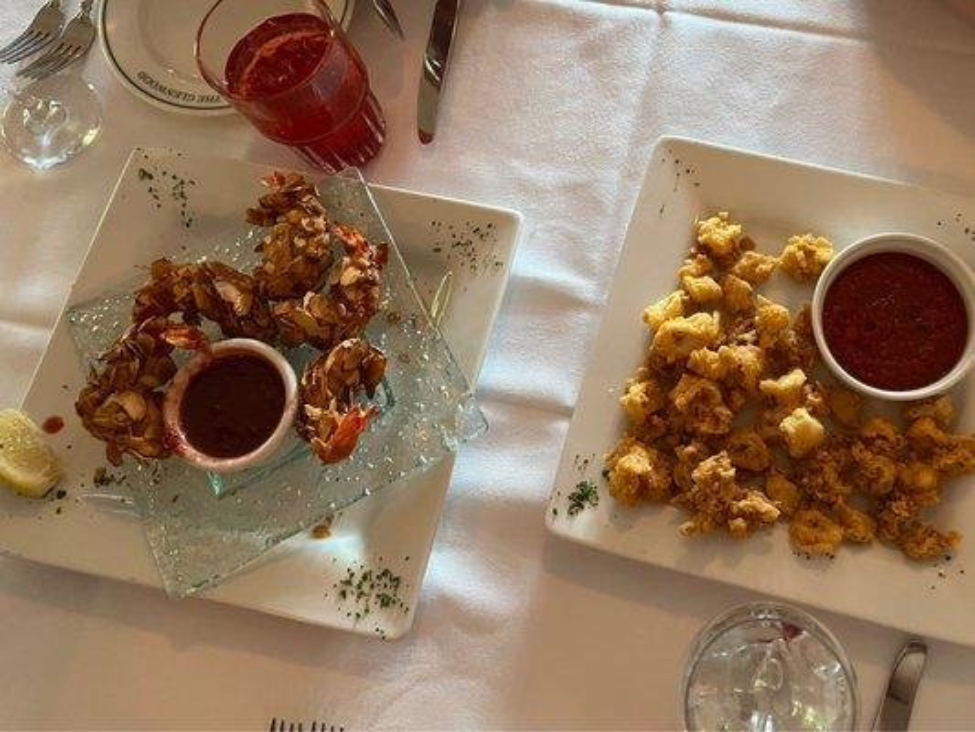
1. Give me the depth of the square glass platter @ (295, 474). [cm]
Around 100.6 centimetres.
2. what's the real distance the white ramekin @ (202, 365) to the red dipping sauce @ (895, 321)
[cm]
Around 41.7 centimetres.
3. If I'm looking through this camera, how far away is the point at (74, 361)? [cm]
Around 105.7 centimetres.
